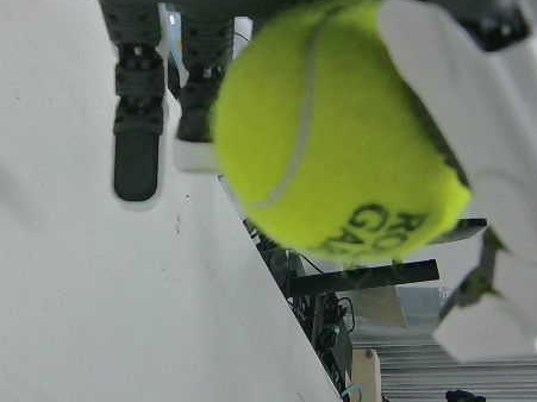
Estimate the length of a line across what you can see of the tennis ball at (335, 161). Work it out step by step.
Physical size ≈ 5.6 cm
Endpoints: (269, 22), (382, 258)
Size in pixels = √((382 − 269)² + (258 − 22)²) = 262 px
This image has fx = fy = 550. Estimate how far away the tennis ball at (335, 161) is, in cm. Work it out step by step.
Depth = focal length × physical size ÷ size in pixels = 550 × 5.6 ÷ 262 = 11.8 cm
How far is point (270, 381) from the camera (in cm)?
85.7
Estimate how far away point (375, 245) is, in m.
0.117
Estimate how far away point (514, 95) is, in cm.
7.8
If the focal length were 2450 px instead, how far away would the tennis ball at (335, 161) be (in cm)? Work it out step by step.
Depth = focal length × physical size ÷ size in pixels = 2450 × 5.6 ÷ 262 = 52.4 cm
